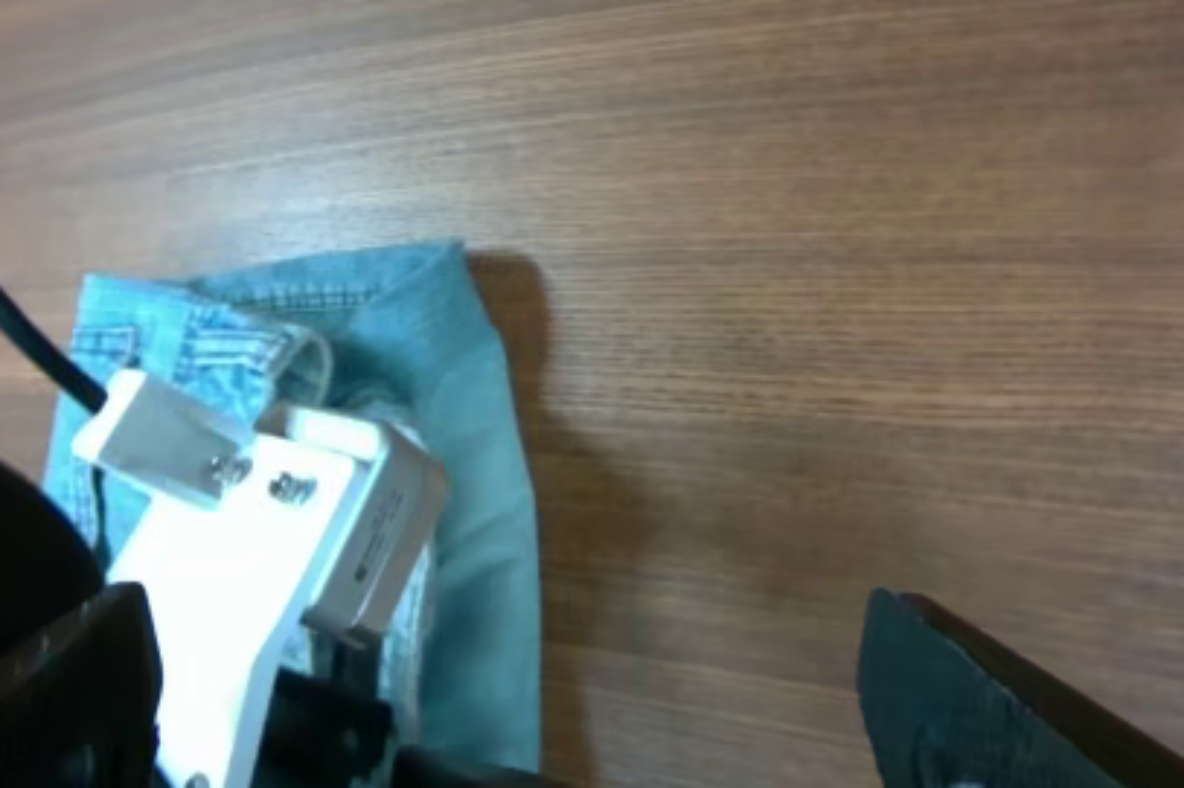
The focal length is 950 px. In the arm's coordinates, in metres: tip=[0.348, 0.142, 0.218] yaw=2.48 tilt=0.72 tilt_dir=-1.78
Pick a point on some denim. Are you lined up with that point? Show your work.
Denim: pixel (353, 332)
Spot straight below the gripper: (787, 531)
Offset right in the picture ~ -0.150 m
Offset up in the picture ~ 0.069 m
Picture right, in the arm's axes = (cos(yaw), sin(yaw)) = (cos(2.48), sin(2.48)) = (-0.789, 0.614)
Picture up, in the arm's axes = (-sin(yaw), cos(yaw)) = (-0.614, -0.789)
Move = offset right * picture right + offset up * picture up = -0.150 * (-0.789, 0.614) + 0.069 * (-0.614, -0.789) = (0.076, -0.147) m
Goal = tip + move = (0.348, 0.142) + (0.076, -0.147) = (0.424, -0.005) m
Distance to move = sqrt(0.076**2 + (-0.147)**2) = 0.165 m
Lined up (within 0.02 m)? 0.165 >= 0.02, so no
